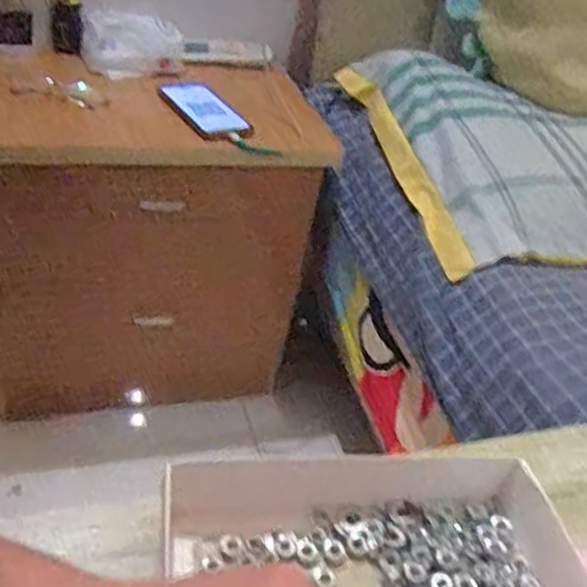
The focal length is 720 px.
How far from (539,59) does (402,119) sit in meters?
0.25

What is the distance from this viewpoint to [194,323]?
100.1cm

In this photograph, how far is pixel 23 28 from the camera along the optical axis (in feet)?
3.56

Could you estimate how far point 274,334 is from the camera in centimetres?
100.6

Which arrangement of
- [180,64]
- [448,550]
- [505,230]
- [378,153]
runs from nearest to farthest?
1. [448,550]
2. [505,230]
3. [378,153]
4. [180,64]

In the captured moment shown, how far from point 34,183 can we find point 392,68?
51.6 centimetres

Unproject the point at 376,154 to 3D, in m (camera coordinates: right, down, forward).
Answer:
(0.110, -0.185, 0.954)

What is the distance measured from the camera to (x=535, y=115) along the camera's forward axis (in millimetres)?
997

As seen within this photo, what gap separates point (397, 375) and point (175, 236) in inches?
12.99

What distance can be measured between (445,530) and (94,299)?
2.183 feet

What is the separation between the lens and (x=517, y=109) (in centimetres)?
99.7

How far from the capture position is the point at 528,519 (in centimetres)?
41.1

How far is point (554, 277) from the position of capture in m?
0.81

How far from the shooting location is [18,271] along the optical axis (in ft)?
2.96

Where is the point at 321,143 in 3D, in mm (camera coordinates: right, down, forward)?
(36, -194, 924)

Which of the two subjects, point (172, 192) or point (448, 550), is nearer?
point (448, 550)

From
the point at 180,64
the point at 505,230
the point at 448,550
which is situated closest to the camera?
the point at 448,550

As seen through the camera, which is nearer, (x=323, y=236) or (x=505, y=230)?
(x=505, y=230)

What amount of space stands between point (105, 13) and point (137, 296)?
1.397ft

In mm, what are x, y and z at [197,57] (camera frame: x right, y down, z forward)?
(-144, -354, 1072)

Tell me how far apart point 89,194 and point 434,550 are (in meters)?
0.63

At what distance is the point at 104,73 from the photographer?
1.00 metres
